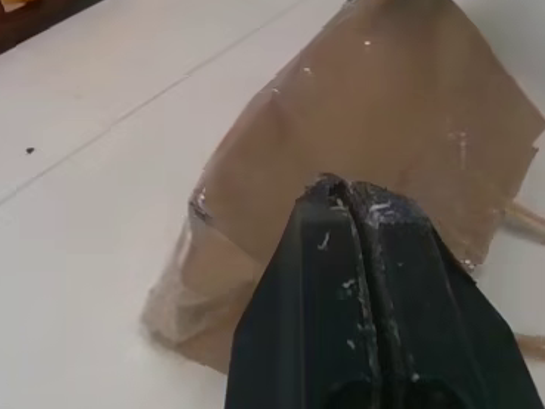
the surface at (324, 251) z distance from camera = 7.2 cm.
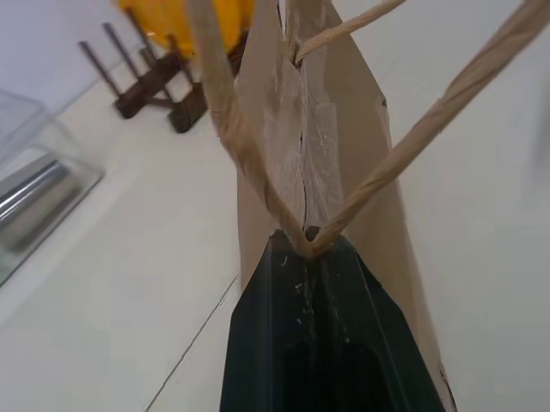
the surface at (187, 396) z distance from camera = 23.2 cm.
